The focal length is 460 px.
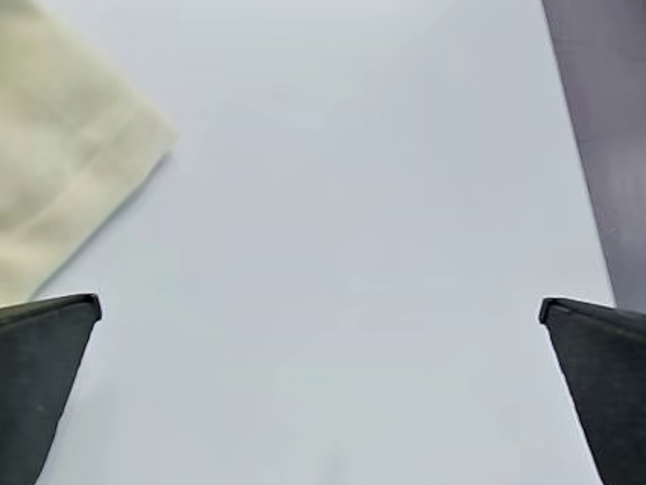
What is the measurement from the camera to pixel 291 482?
134mm

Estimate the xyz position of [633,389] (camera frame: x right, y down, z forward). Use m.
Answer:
(0.047, 0.023, 0.069)

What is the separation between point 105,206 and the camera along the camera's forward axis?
0.122 meters

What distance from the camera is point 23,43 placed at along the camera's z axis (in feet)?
0.380

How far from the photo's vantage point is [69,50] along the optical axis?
0.123 meters

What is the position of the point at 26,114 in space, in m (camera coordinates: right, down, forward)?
(-0.072, -0.031, 0.115)

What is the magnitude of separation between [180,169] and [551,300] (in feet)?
0.340

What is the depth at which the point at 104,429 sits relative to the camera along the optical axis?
107 mm

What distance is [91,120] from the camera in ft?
0.409

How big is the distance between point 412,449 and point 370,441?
23 mm

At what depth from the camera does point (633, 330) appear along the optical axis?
7.0 centimetres

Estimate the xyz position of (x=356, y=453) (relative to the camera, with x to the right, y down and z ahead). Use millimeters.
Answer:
(11, 72, 152)

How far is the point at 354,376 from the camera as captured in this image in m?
0.160

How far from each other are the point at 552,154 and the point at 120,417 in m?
0.283

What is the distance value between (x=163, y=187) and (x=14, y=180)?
3.5 centimetres

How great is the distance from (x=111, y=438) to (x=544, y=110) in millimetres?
300

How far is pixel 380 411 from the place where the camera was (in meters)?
0.164
